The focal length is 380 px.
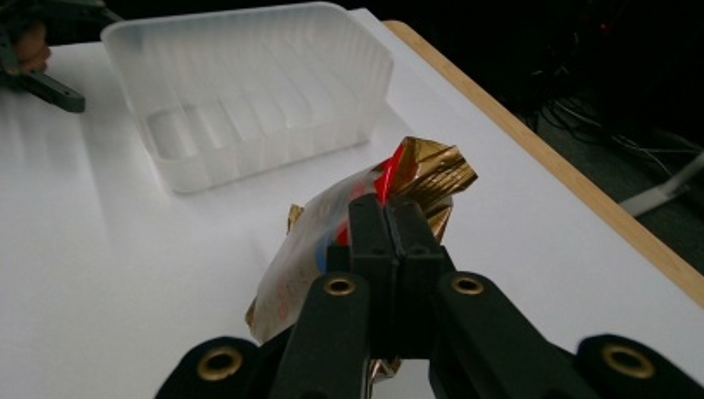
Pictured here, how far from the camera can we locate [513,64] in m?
1.51

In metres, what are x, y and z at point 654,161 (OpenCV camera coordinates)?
(1.265, -0.159, 1.562)

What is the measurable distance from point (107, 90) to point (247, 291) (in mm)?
288

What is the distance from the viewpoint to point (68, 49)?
1.420 ft

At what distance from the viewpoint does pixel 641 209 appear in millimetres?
1364

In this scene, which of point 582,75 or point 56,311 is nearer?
point 56,311

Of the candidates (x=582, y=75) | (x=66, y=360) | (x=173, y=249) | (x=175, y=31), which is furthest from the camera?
(x=582, y=75)

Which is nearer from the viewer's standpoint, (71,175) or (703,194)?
(71,175)

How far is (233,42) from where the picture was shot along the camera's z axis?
15.18 inches

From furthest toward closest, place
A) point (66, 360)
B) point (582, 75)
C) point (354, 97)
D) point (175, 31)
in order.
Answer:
point (582, 75) → point (354, 97) → point (175, 31) → point (66, 360)

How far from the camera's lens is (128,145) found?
0.36 metres

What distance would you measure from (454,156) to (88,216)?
0.31 meters

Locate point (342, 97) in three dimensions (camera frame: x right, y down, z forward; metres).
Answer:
(-0.011, -0.116, 0.426)

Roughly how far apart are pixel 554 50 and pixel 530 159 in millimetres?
1329

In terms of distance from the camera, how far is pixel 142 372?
0.24 m

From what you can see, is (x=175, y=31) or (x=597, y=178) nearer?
(x=175, y=31)

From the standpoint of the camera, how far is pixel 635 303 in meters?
0.34

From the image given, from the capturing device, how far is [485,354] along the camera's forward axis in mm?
55

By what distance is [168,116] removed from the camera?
1.292 feet

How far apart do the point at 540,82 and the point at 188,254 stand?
1.70 meters

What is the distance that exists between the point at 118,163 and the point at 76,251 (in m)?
0.09

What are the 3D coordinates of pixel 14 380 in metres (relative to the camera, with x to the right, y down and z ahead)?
(-0.208, 0.112, 0.230)

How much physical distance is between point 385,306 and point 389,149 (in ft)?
1.14
